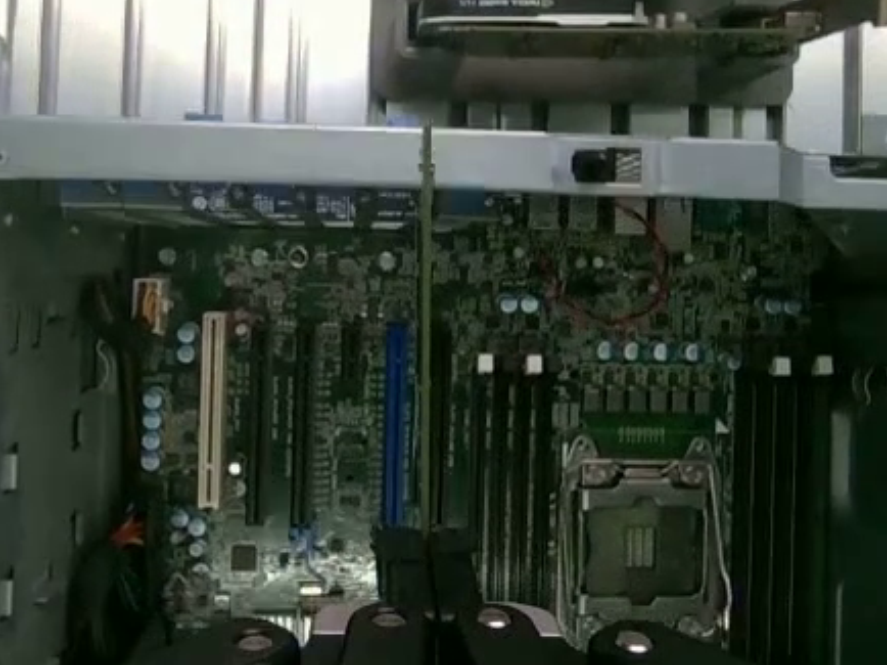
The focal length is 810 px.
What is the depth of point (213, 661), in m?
0.094
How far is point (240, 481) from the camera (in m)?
0.364
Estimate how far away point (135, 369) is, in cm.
36.1
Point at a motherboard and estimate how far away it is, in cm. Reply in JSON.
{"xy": [530, 397], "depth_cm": 37.0}
